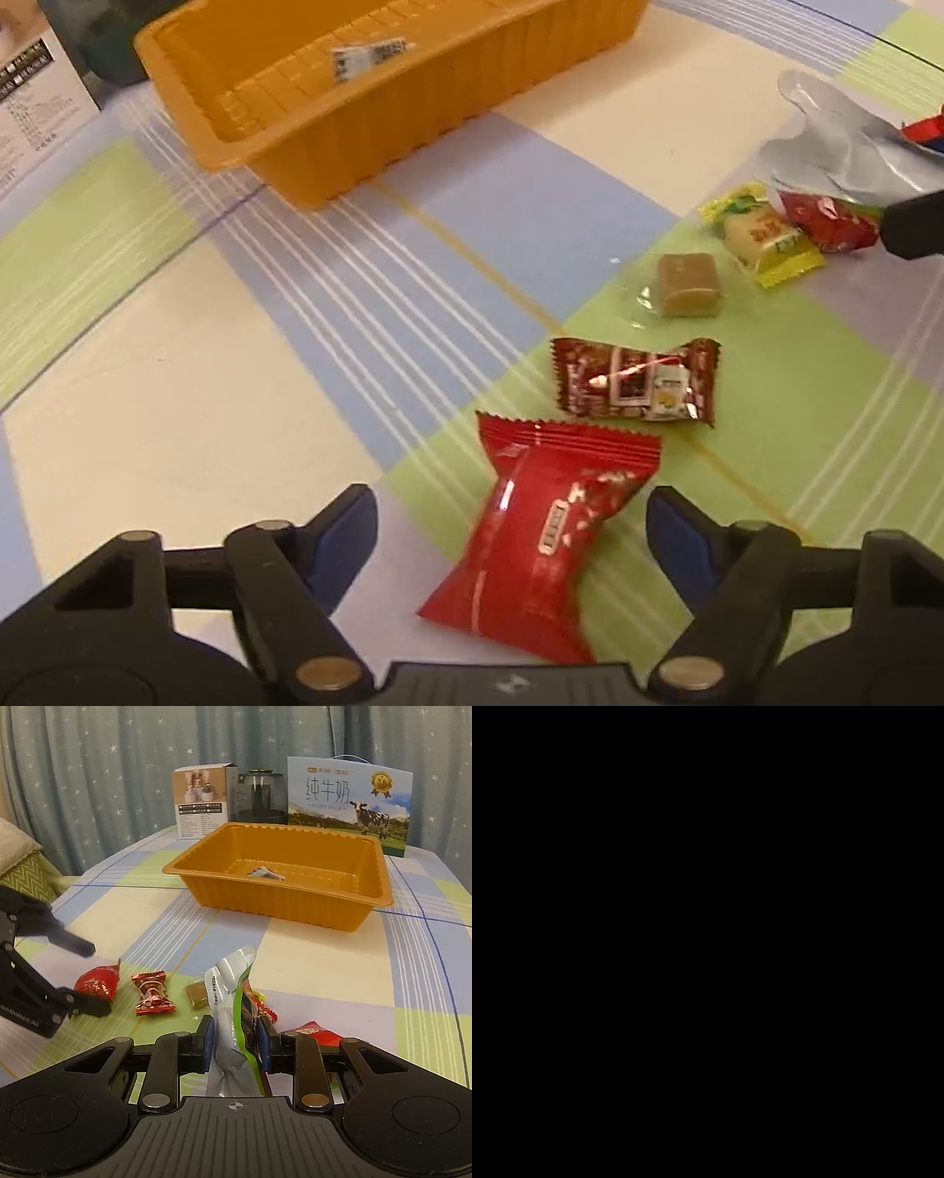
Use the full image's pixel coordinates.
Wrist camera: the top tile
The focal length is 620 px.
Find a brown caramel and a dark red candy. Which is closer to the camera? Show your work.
Brown caramel: at (685, 285), depth ≈ 20.3 cm
Dark red candy: at (636, 376), depth ≈ 18.2 cm
Comparison: 18.2 < 20.3
Closer to the camera: dark red candy
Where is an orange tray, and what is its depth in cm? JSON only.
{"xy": [462, 95], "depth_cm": 27.0}
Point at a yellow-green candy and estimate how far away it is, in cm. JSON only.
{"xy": [765, 233], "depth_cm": 21.0}
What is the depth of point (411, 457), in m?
0.197
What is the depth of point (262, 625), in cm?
6.7
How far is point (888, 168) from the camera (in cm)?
15.8
